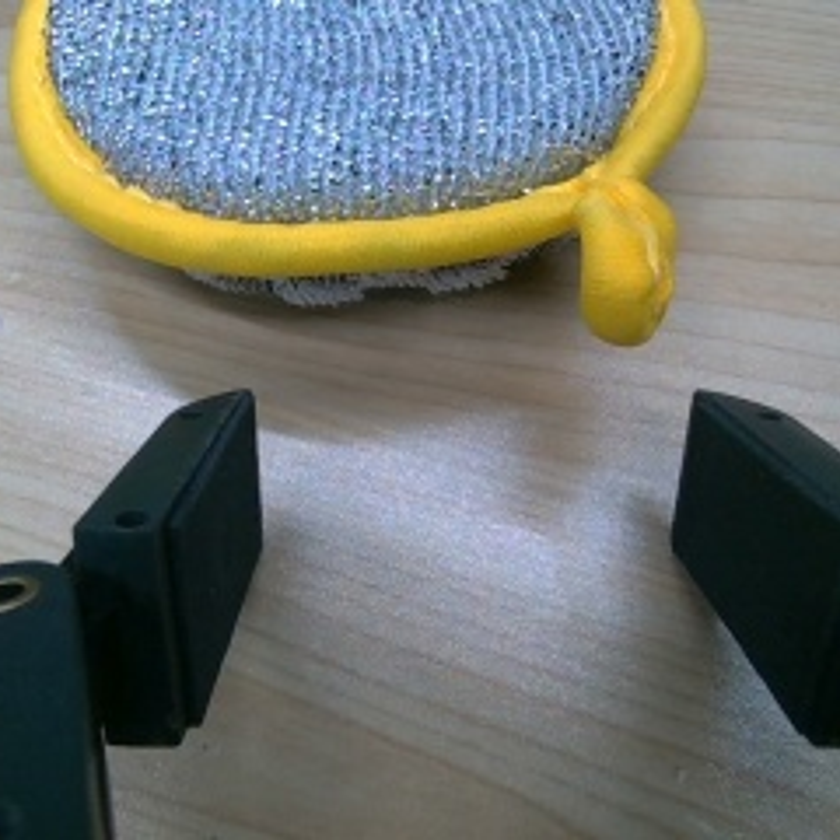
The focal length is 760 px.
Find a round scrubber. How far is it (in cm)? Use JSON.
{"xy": [323, 148], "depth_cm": 10.6}
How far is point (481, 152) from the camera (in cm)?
10.5
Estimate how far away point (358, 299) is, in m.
0.13
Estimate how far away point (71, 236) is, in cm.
13.7
